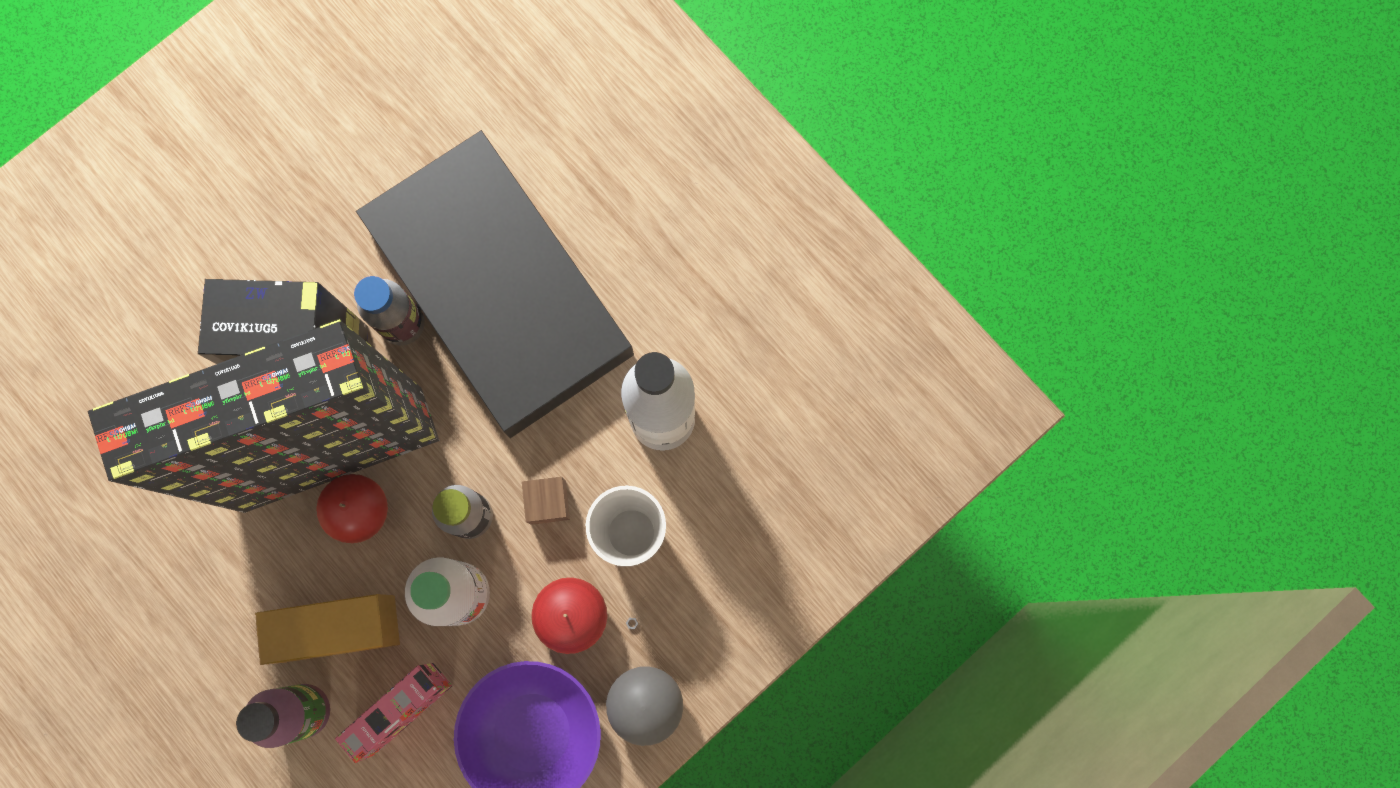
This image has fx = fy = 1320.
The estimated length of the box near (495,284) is 25.4cm.
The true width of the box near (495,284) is 13.7cm.
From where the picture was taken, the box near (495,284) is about 119.1cm away.
